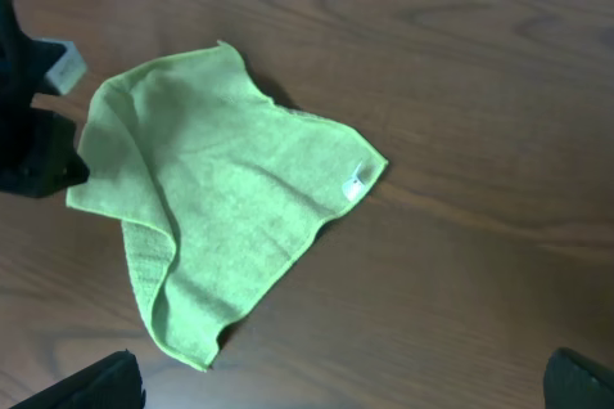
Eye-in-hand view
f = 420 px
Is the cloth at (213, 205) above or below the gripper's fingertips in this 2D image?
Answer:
The cloth at (213, 205) appears above the gripper's fingertips in the 2D image.
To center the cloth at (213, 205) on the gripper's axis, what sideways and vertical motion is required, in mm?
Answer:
The gripper should go 125 mm left and 79 mm down.
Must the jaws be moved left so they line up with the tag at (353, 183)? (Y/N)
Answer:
N
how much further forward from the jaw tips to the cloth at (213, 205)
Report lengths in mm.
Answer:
About 316 mm.
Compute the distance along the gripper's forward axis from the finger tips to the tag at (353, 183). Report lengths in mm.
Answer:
324 mm forward.
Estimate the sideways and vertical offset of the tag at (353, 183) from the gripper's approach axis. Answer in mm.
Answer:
To line the gripper up with the tag at (353, 183) in its own frame, it should move 15 mm right and 59 mm down.
